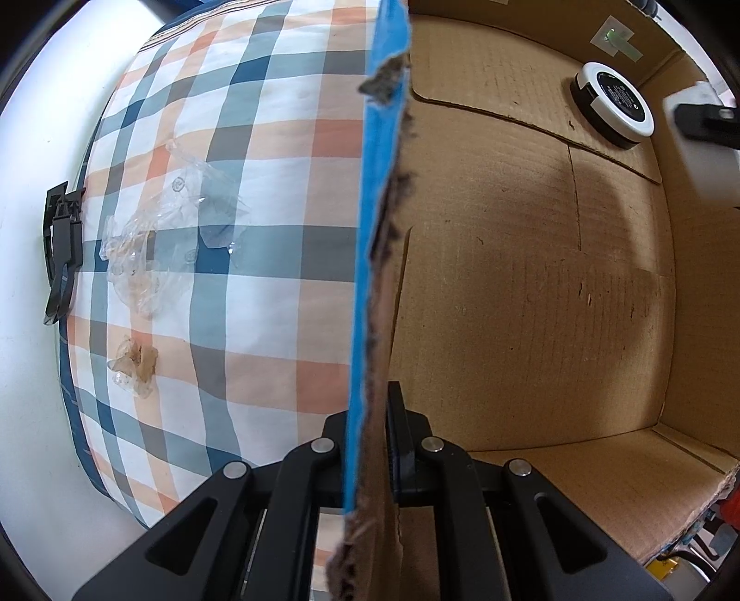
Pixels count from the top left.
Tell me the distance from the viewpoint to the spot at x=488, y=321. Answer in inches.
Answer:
About 6.4 inches.
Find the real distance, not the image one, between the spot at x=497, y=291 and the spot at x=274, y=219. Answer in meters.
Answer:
About 0.139 meters.
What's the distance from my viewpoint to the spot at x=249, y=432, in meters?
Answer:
About 0.154 meters.
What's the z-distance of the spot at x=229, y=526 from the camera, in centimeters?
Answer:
About 4.4 centimeters.
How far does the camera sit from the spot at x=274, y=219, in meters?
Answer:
About 0.150 meters.
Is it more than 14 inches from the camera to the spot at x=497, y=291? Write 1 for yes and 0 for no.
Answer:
0
